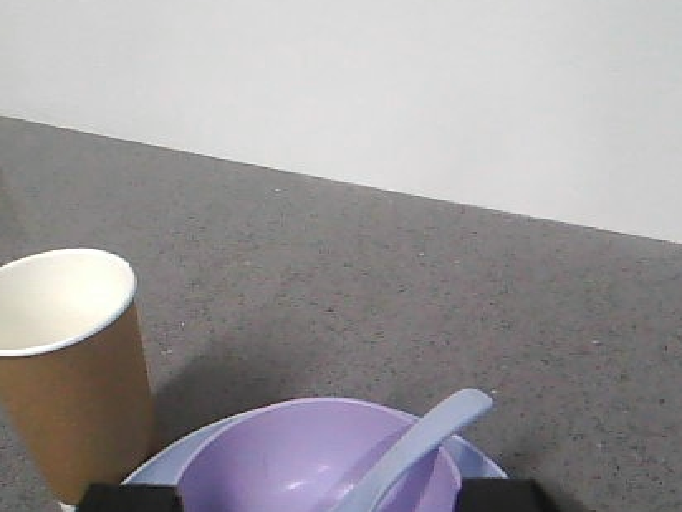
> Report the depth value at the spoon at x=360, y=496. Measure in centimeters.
38.5 centimeters.
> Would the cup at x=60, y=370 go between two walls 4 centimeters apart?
Nope.
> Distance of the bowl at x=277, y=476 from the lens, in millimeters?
424 millimeters.
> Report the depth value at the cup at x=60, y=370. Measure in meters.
0.375 meters.
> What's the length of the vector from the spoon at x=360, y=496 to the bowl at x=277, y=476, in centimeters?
5.6 centimeters.
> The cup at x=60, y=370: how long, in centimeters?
12.7 centimeters.
